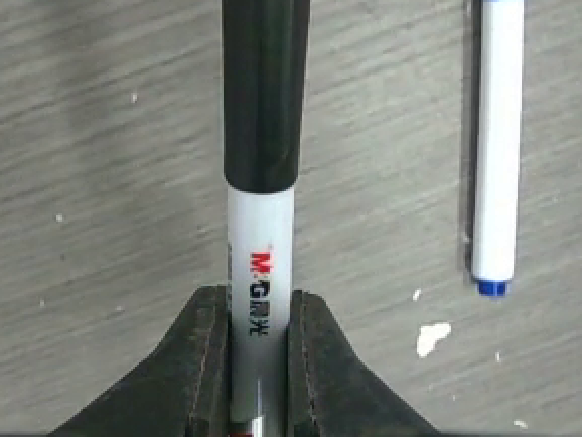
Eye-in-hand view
Along the camera's viewing axis, the point at (415,365) is 0.205 m out.
The segment joining the point at (33,19) and the point at (415,365) has a length of 0.125 m.
The camera depth at the point at (162,248) is 0.186 m.
The direct distance between the point at (162,248) and the point at (262,101) works out to 0.089 m.
